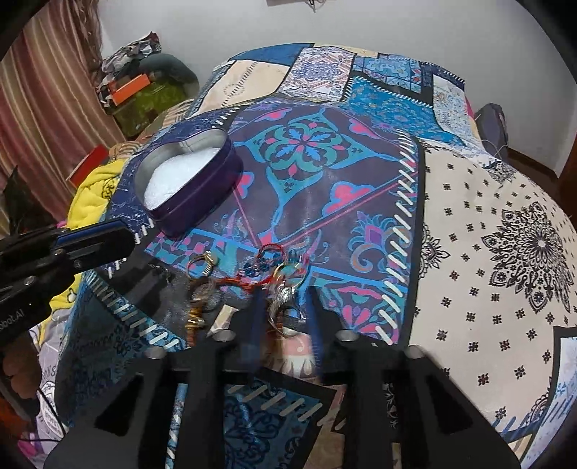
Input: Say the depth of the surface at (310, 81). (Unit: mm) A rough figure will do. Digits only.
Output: 442
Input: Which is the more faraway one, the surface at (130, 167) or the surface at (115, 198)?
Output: surface at (130, 167)
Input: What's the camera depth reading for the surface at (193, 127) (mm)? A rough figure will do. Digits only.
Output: 239
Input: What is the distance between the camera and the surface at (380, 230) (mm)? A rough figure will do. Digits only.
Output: 142
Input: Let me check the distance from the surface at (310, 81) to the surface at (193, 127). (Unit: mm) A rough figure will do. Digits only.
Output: 365
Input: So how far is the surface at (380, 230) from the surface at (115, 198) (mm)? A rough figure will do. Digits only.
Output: 299
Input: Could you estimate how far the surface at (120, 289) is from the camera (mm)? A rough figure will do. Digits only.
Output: 136
